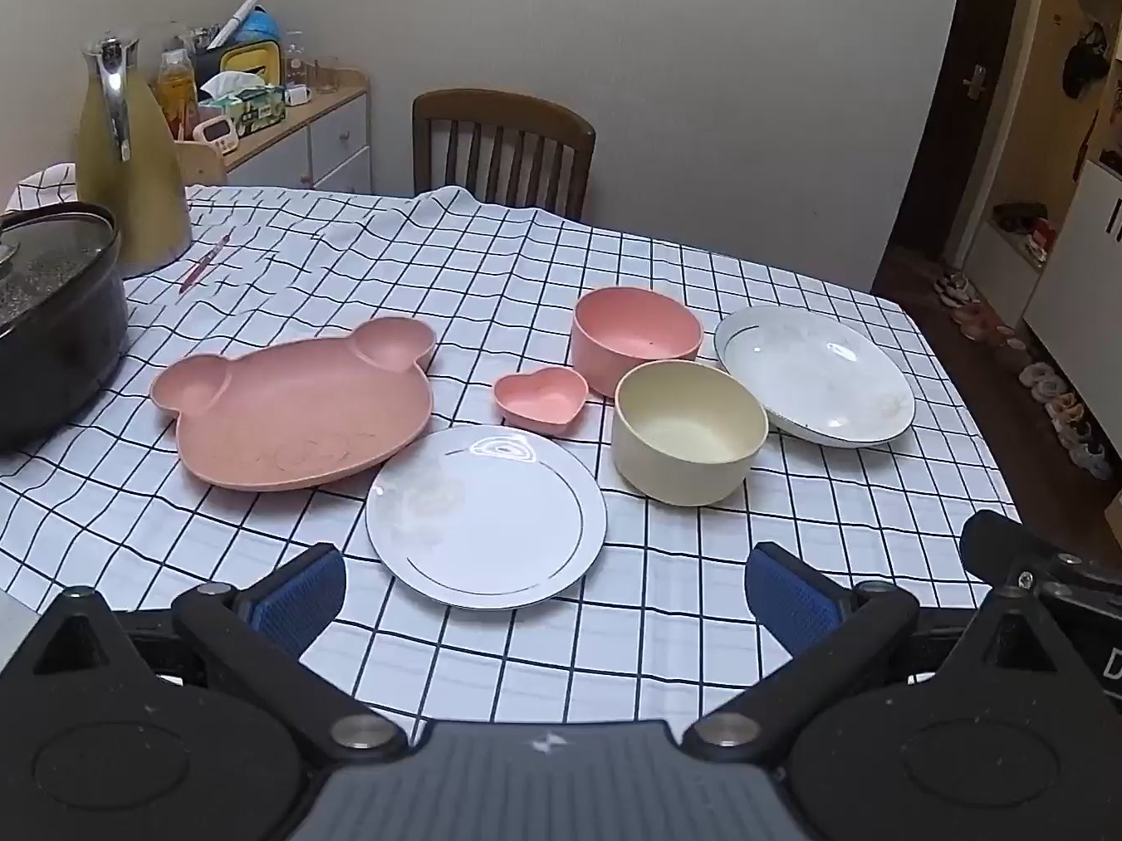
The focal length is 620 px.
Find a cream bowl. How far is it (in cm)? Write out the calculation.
Pixel: (688, 428)
Edges: (614, 398), (750, 466)
Size in pixels = sqrt((750 - 614)**2 + (466 - 398)**2) = 152 px
Actual size ~ 11.0 cm
Distance from the camera = focal length * actual size / size in pixels = 620 * 11.0 / 152 = 44.9 cm
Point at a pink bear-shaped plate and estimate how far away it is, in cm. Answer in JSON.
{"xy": [296, 413], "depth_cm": 46.3}
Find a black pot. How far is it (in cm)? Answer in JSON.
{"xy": [38, 309], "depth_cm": 34.3}
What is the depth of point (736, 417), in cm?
46.7
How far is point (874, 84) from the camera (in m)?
1.111
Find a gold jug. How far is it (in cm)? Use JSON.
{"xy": [126, 148], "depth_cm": 50.1}
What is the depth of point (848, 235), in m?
1.354
